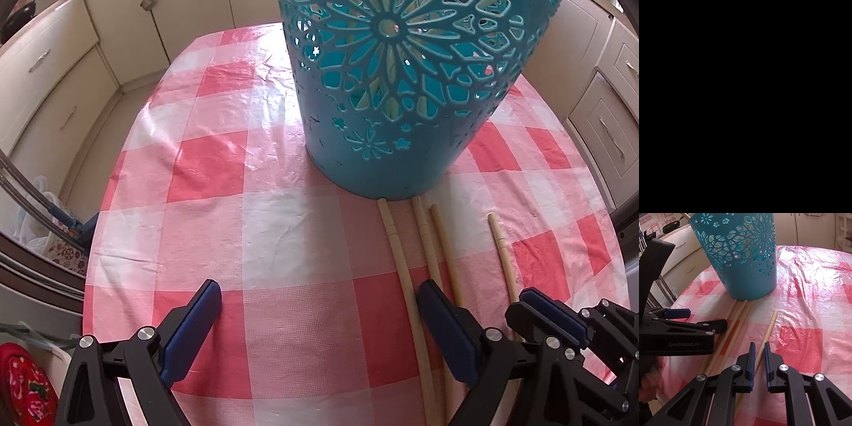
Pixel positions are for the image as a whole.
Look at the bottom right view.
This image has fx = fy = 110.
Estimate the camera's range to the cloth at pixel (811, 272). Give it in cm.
20 centimeters.
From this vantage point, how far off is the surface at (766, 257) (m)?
0.14 meters.
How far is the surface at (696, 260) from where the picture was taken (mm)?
1167 millimeters.
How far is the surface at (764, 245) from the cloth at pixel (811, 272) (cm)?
14 centimeters.
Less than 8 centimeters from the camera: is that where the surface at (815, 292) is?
No.
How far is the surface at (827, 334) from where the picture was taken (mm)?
112 millimeters.
